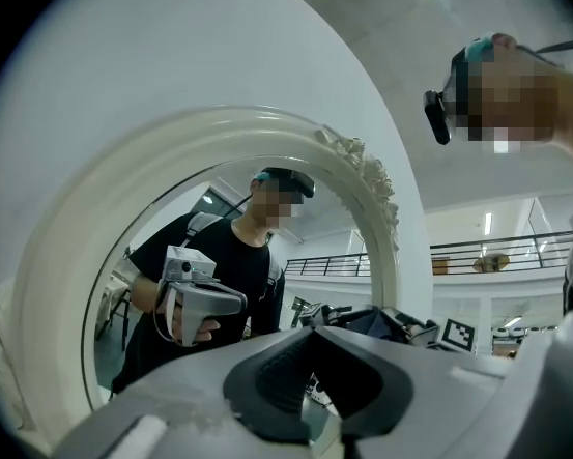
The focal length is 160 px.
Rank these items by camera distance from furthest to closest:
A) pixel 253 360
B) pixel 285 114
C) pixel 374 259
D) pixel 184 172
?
pixel 374 259
pixel 285 114
pixel 184 172
pixel 253 360

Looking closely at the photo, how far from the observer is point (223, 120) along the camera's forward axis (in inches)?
4.82

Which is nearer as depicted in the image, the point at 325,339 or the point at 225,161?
the point at 325,339

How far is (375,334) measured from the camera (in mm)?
224

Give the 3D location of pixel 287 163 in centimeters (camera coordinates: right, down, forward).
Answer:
(0.0, -8.6, 19.9)

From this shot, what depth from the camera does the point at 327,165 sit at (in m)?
0.23

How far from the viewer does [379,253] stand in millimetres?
311

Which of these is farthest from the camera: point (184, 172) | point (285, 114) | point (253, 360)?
point (285, 114)

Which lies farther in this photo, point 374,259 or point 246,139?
point 374,259

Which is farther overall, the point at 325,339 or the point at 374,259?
the point at 374,259

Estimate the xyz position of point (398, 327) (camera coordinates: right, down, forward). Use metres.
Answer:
(0.192, 0.170, 0.198)

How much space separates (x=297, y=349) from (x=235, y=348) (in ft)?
0.12

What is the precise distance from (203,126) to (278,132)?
75mm

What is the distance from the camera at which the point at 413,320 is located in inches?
7.51

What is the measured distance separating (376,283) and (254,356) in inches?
13.42

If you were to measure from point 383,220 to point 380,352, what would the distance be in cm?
29.4

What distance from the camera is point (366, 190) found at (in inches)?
10.47

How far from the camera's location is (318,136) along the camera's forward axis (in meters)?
0.19

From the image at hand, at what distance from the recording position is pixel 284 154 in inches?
7.14

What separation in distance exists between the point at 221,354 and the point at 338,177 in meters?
0.27

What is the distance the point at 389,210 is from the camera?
28.4 centimetres

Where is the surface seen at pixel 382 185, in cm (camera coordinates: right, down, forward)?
(18.3, -8.9, 26.7)

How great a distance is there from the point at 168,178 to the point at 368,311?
0.39m
